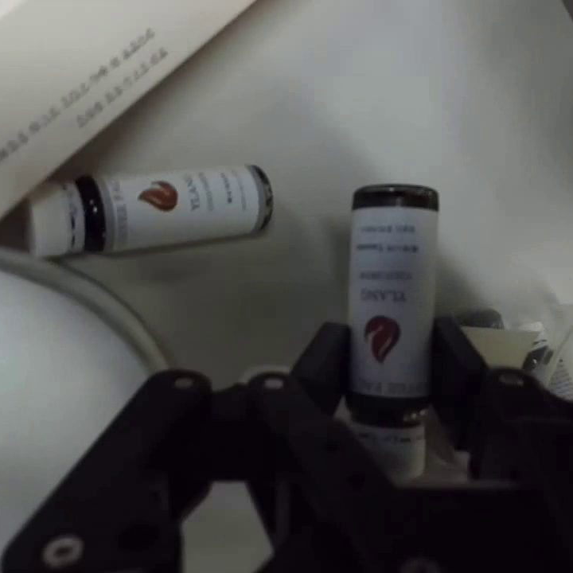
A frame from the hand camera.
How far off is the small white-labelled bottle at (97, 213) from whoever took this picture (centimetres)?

17.1 cm

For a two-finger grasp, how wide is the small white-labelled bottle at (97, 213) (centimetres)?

2.3 cm

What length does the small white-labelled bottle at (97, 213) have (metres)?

0.079 m

